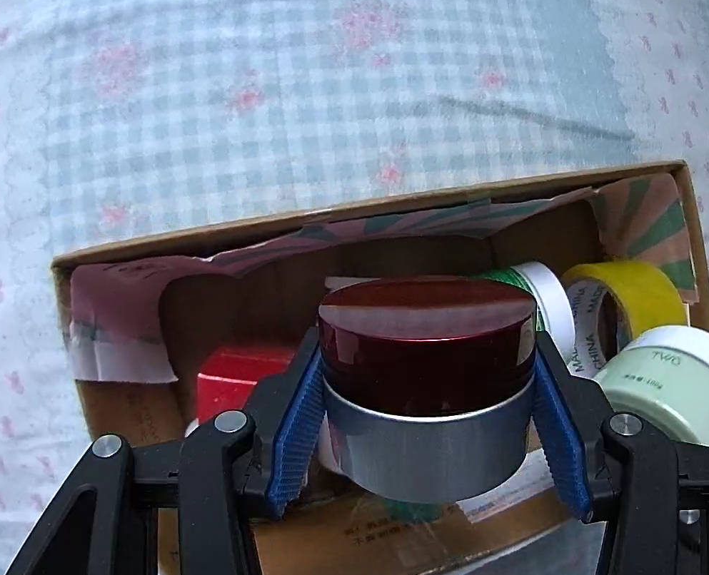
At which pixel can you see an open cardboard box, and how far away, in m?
(358, 213), 0.164 m

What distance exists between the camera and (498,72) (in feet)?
0.863

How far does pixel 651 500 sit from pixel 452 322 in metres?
0.054

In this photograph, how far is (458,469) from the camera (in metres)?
0.087

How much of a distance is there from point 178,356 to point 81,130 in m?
0.152

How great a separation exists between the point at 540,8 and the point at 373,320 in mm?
311

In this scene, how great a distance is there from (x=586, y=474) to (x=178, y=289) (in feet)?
0.733

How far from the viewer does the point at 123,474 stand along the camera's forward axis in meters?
0.069

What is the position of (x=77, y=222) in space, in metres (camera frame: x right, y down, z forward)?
(-0.174, -0.033, 0.232)

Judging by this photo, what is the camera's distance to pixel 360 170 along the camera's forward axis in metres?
0.256

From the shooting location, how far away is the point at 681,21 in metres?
0.287

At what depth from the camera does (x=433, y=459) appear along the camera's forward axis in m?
0.085

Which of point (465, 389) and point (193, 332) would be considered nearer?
point (465, 389)

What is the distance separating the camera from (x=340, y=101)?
25.1 centimetres

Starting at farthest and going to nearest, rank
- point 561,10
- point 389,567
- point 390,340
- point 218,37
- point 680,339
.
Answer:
point 561,10, point 218,37, point 389,567, point 680,339, point 390,340

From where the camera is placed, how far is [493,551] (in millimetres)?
175

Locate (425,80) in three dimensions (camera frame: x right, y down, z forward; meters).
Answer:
(0.043, -0.132, 0.257)

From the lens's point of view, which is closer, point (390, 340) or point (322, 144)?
point (390, 340)
